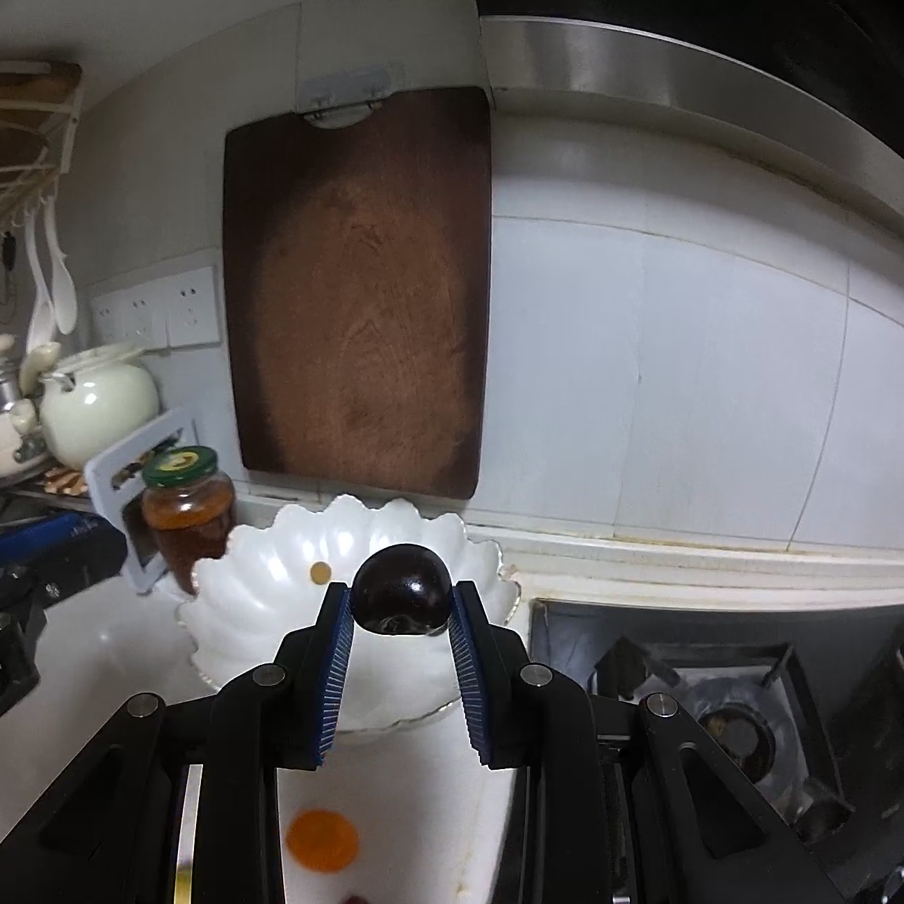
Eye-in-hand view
Q1. For a grab at the centre of this view, which way should the robot correct to get the white shell-shaped dish at pixel 256,594, right or left?
A1. left

Q2. If this photo were mirrored left to right, would the part of the white shell-shaped dish at pixel 256,594 end up on the left half?
A2. no

Q3. Suppose you set the brown cutting board at pixel 357,233 and the small dark fruit at pixel 400,591 one over the other. Which one could be fully concealed beneath the other, the brown cutting board at pixel 357,233 or the small dark fruit at pixel 400,591?
A3. the small dark fruit

Q4. Lit by the same flash from equal distance, which of the small dark fruit at pixel 400,591 or the brown cutting board at pixel 357,233 would block more of the light?
A4. the brown cutting board

